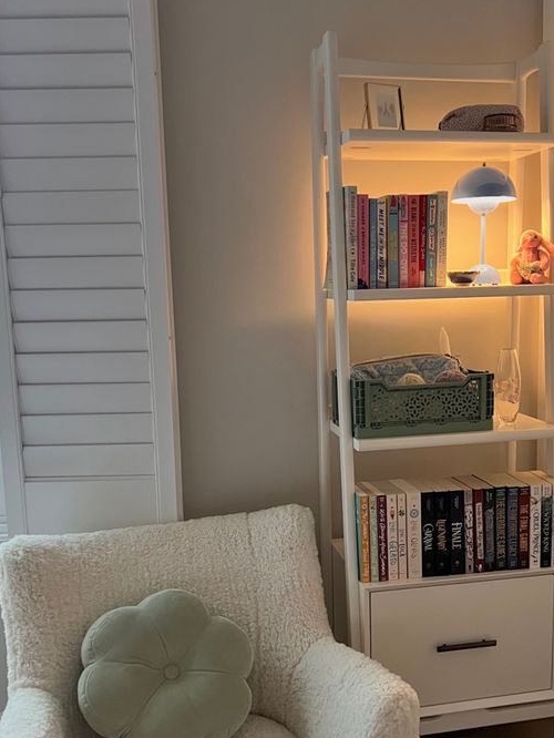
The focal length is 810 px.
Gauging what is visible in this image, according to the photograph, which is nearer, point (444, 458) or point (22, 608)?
point (22, 608)

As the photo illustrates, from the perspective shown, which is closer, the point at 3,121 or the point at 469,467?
the point at 3,121

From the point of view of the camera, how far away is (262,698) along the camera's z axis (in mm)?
1816

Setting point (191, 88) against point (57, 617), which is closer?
point (57, 617)

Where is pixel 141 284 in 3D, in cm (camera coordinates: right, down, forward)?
(-32, -20, 200)

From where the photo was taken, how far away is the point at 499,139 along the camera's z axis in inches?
76.1

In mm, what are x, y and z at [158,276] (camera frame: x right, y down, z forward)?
(-282, -221, 1996)

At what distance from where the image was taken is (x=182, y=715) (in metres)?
1.61

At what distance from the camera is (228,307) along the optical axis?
7.11 feet

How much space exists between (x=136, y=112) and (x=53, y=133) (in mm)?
196

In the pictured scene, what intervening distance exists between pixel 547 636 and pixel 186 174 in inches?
58.7

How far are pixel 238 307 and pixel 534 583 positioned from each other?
1.04 meters

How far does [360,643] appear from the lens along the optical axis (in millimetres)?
1925

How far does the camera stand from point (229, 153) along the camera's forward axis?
2.14m

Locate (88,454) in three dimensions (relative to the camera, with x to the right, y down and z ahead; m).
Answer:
(-0.47, 0.21, 2.03)

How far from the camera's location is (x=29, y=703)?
1592 mm

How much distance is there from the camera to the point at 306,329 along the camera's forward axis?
2.21 meters

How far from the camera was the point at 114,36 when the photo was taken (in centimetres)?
194

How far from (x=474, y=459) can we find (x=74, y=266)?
1.22 m

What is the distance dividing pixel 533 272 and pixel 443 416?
427 millimetres

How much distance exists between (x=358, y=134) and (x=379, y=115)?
184mm
